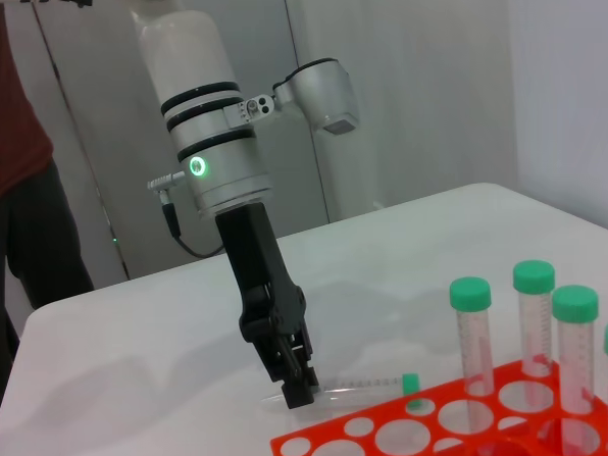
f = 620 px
point 40,357 to point 583,443 depth separation	310 mm
deeper of point 369,433 and point 503,297	point 503,297
shallower of point 91,382 and point 277,174	point 91,382
point 407,365 camera range	539 mm
distance from point 503,297 to point 407,365	139 mm
point 40,357 → point 583,443 length	552 mm
